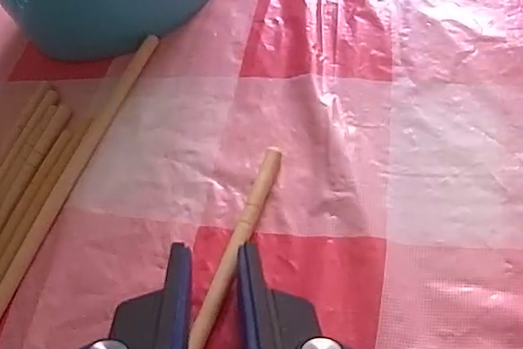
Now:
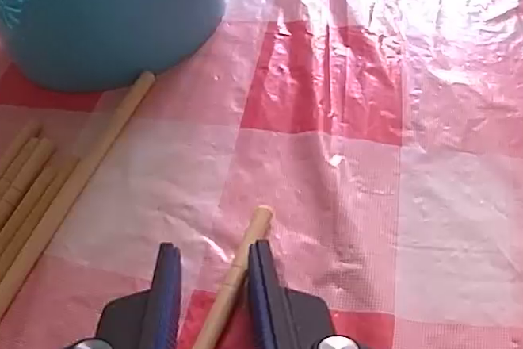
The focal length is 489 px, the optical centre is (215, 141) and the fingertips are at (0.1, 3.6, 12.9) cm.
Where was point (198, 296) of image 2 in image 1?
[203, 232]
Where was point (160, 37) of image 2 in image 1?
[160, 2]
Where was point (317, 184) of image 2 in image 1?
[310, 122]
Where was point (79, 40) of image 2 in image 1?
[84, 12]
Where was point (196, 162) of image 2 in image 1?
[198, 112]
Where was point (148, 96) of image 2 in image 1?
[153, 57]
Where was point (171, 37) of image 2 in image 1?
[170, 1]
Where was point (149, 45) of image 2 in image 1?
[150, 10]
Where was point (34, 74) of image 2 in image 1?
[48, 48]
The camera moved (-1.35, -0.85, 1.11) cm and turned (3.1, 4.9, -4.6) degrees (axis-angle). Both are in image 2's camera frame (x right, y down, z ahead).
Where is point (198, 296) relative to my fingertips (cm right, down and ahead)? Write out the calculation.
Match in image 1: (203, 232)
Lens distortion: small
Without the rotation = (203, 232) rotated by (-3.1, -4.9, 4.6) degrees = (152, 257)
Shift in x = 152 - 198 = -46 px
Pixels from centre = 152 - 215 = -63 px
Depth = (focal length × move right - pixels from centre × move ahead) / shift = (489 × (-1.35) - (-63) × 1.11) / (-46) = (-660.15 - (-69.93)) / (-46) = -590.22 / (-46) = 12.8 cm
Right of the camera ≈ -0.5 cm
Down from the camera ≈ 4.2 cm
Offset = (right, down, depth) - fingertips = (-0.5, 4.2, 12.8) - (0.1, 3.6, 12.9) = (-0.6, 0.6, -0.1) cm
Would closing now pinch that exact spot? yes
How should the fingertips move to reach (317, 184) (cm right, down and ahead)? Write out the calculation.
Match in image 1: (310, 122)
Lens distortion: small
Without the rotation = (310, 122) rotated by (-3.1, -4.9, 4.6) degrees = (267, 154)
Shift in x = 267 - 317 = -50 px
Pixels from centre = 267 - 215 = 52 px
Depth = (focal length × move right - pixels from centre × move ahead) / shift = (489 × (-1.35) - 52 × 1.11) / (-50) = (-660.15 - 57.72) / (-50) = -717.87 / (-50) = 14.4 cm
Right of the camera = (x - centre x) × depth / focal length = (317 - 215) × 14.4 / 489 = 3.0 cm
Down from the camera = (y - centre y) × depth / focal length = (184 - 141) × 14.4 / 489 = 1.3 cm
Offset = (right, down, depth) - fingertips = (3.0, 1.3, 14.4) - (0.1, 3.6, 12.9) = (2.9, -2.3, 1.5) cm
Would closing now pinch that exact spot? no
